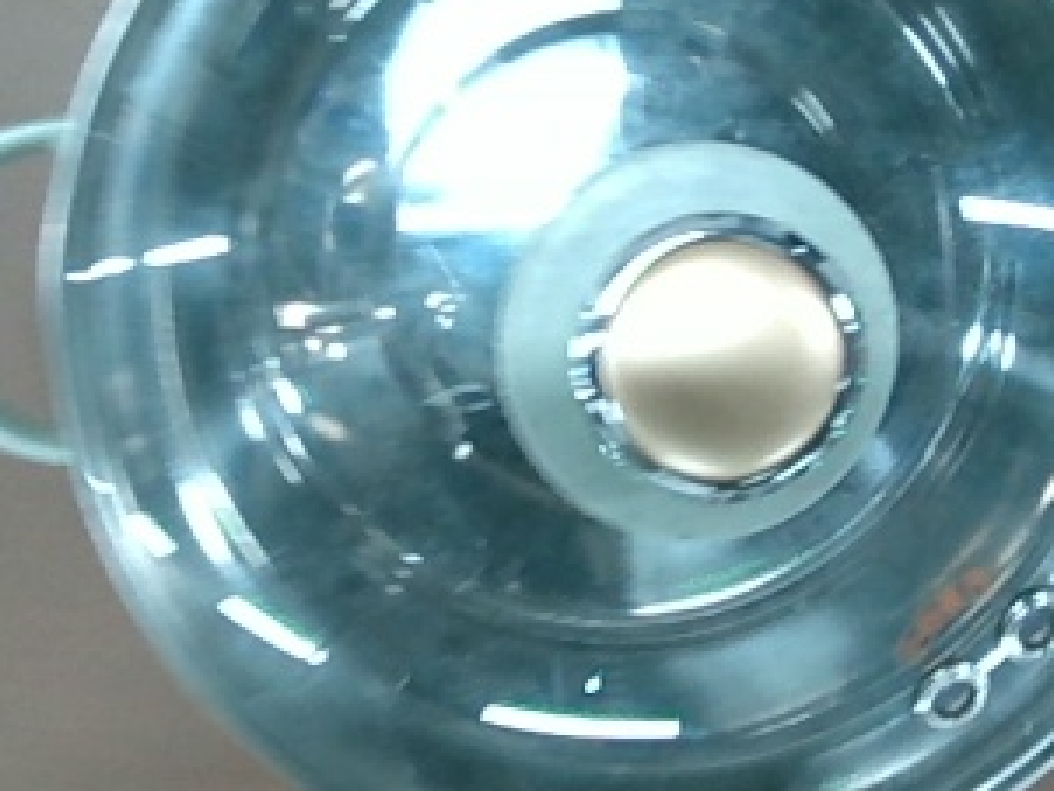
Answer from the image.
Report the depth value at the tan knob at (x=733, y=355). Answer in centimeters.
21.2cm
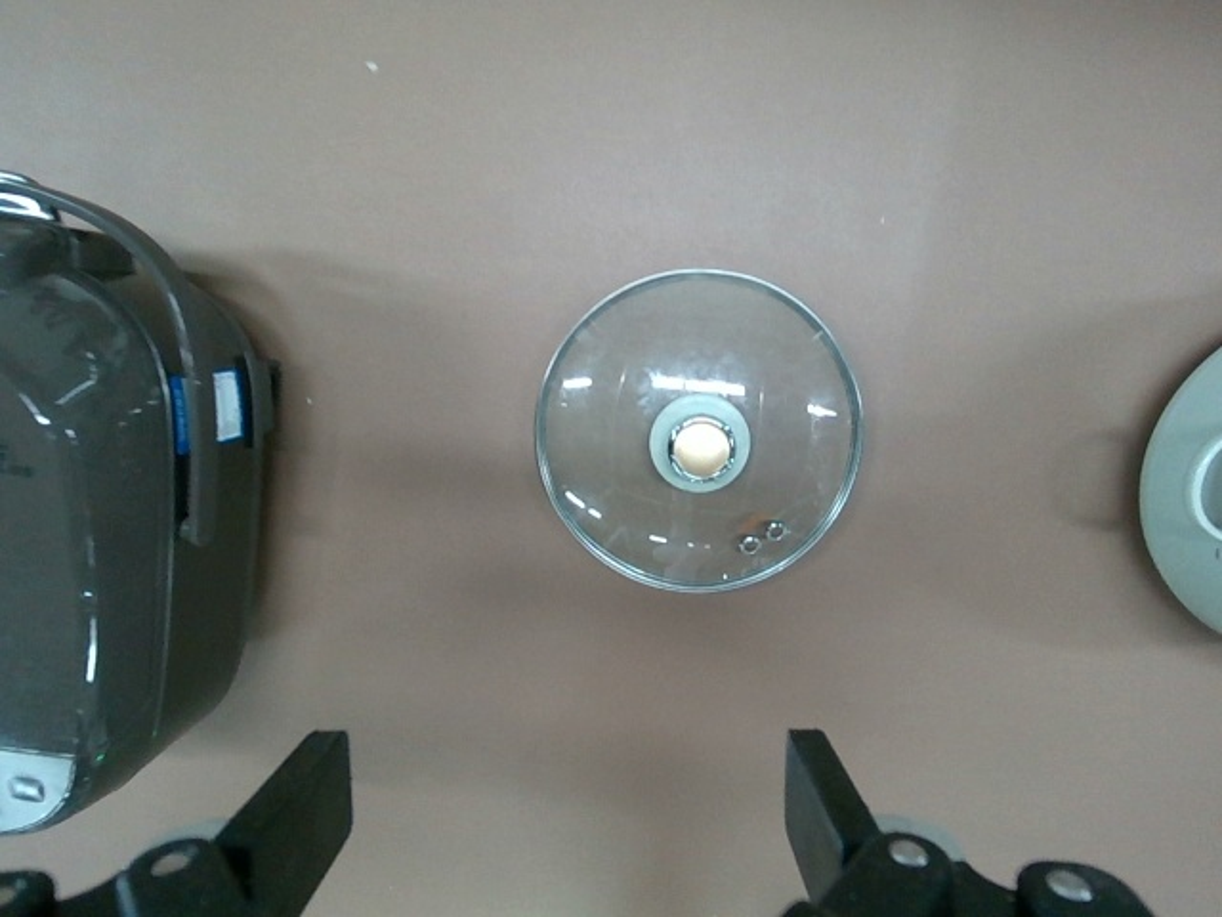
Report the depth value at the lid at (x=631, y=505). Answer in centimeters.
56.5cm
